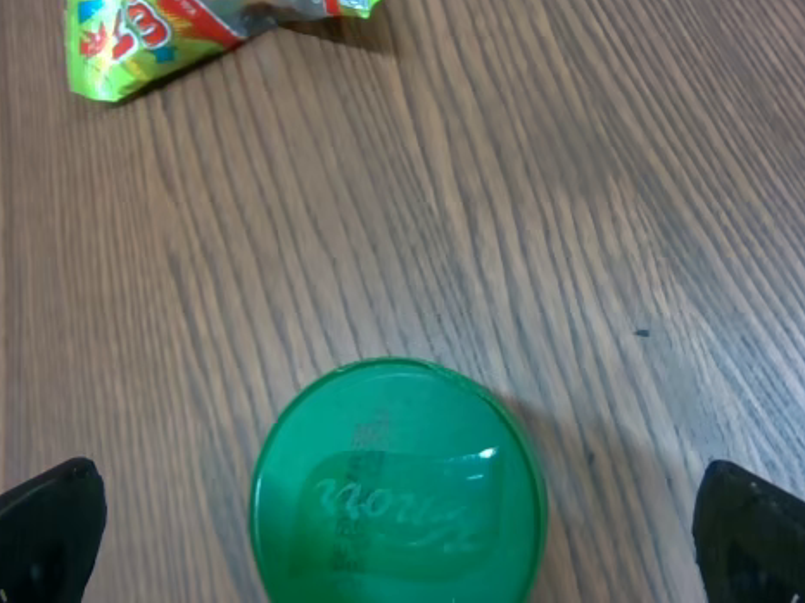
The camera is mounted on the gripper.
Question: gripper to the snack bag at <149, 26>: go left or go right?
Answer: The snack bag at <149, 26>? left.

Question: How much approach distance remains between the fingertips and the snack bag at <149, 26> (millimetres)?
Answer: 201 millimetres or so.

